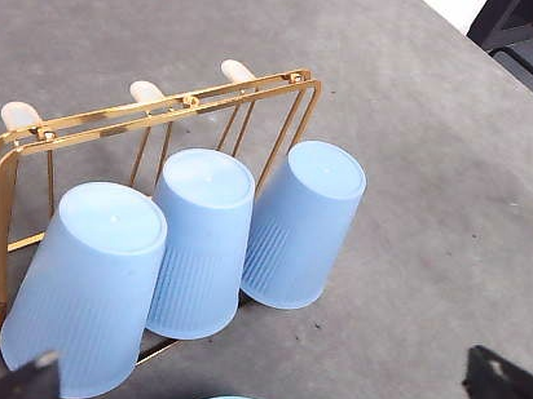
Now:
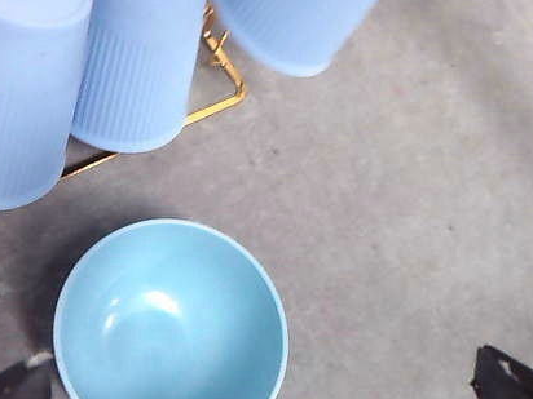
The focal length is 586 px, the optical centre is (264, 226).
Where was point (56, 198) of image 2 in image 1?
[131, 382]
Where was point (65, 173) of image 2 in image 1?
[139, 360]
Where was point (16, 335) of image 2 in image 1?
out of view
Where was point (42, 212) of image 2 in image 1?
[118, 396]
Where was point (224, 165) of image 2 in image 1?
[273, 343]
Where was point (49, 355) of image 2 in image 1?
out of view
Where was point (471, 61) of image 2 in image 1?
[491, 230]
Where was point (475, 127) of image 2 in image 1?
[503, 290]
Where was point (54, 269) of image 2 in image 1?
out of view
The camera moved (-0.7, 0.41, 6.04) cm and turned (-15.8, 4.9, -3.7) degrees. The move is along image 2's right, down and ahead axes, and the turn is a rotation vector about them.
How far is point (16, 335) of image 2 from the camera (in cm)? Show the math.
Match in image 1: out of view, so can't triangulate
Depth ~ 31.6 cm
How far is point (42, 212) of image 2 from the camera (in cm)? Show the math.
Match in image 1: (118, 396)
Lens distortion: small
Without the rotation = (118, 396) rotated by (15.8, -4.9, 3.7) degrees = (65, 221)
Shift in x = 65 - 42 = 23 px
Pixels from centre = 65 - 264 = -199 px
Depth = (focal length * move right - pixels from centre * move ahead) / shift = (586 * (-0.7) - (-199) * 6.04) / 23 = (-410.2 - (-1201.96)) / 23 = 791.76 / 23 = 34.4 cm
